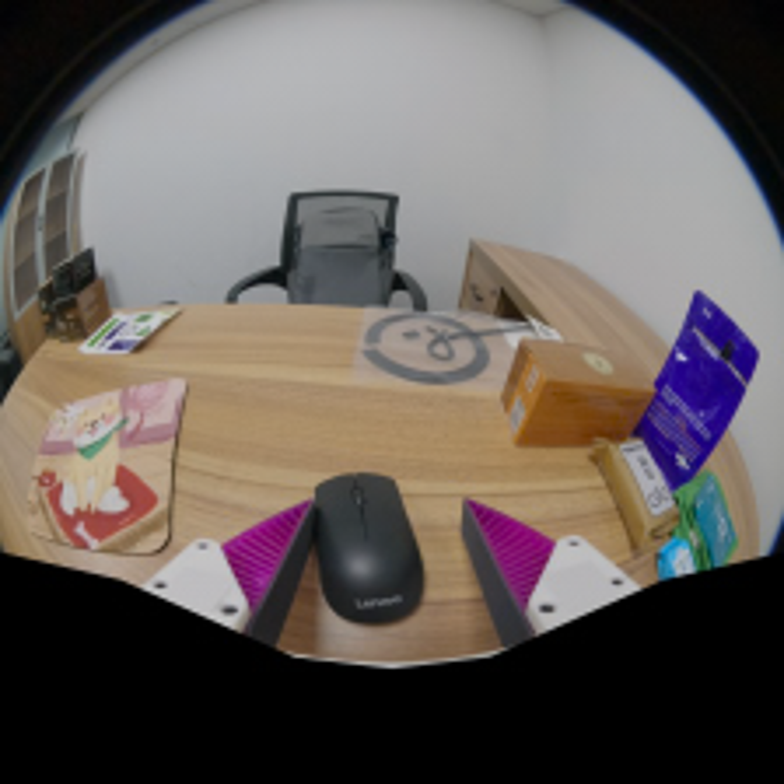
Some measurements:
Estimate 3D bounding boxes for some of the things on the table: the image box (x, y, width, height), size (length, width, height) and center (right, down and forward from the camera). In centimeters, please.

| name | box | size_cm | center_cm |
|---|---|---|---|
| black computer mouse | [315, 472, 109, 151] | [9.1, 5.3, 4.6] | [-1.6, 8.9, 15.9] |

